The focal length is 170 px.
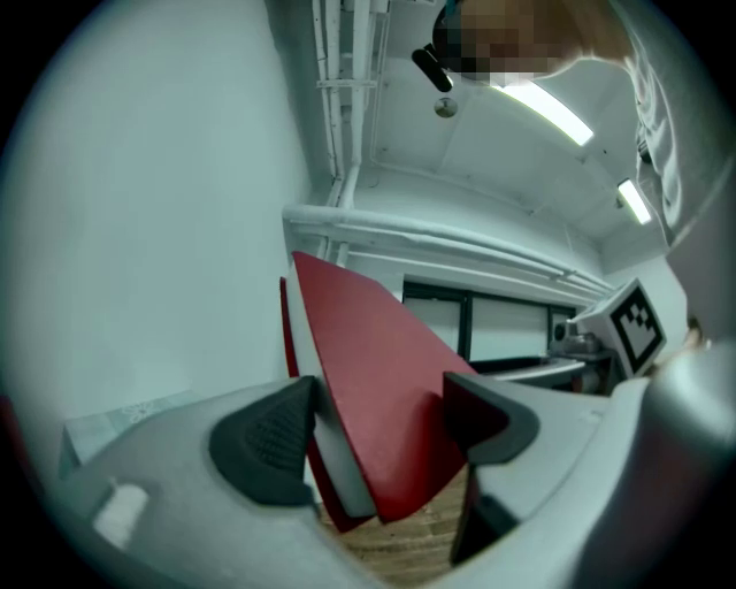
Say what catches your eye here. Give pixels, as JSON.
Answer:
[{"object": "book", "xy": [369, 380]}]

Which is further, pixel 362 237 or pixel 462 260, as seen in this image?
pixel 462 260

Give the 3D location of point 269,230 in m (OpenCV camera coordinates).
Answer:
(-0.764, -0.470, 1.114)

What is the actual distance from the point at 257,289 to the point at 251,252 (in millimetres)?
263

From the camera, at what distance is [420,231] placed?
1276mm

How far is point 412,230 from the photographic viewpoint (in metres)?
1.28

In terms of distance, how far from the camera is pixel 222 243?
2.311 ft

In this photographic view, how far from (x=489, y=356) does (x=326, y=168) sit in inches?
117.77

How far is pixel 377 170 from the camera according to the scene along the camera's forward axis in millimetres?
1753

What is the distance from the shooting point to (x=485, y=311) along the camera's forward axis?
1.96 meters

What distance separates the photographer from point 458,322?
1924 millimetres

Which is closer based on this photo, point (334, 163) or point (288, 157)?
point (288, 157)

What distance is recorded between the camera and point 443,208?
172.4 centimetres

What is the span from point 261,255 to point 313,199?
37.53 inches

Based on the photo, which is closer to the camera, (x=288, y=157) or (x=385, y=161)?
(x=288, y=157)

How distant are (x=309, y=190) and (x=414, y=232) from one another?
1209 millimetres

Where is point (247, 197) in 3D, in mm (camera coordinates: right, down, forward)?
(-740, -573, 806)

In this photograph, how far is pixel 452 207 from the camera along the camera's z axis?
68.54 inches
